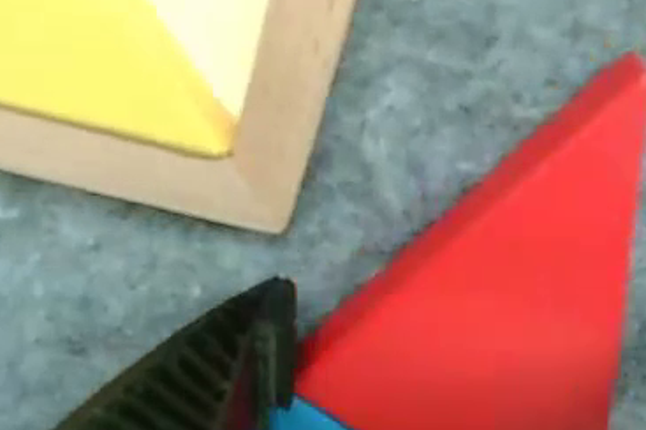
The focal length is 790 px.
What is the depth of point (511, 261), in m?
0.105
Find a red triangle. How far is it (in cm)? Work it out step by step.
Location: (472, 356)
Edges: (372, 279), (623, 314)
Size in pixels = sqrt((623 - 372)^2 + (314 - 279)^2) = 253 px
Actual size ≈ 3.5 cm
Distance from the camera = focal length * actual size / size in pixels = 790 * 3.5 / 253 = 10.9 cm
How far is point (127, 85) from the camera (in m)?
0.095
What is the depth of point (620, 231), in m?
0.103
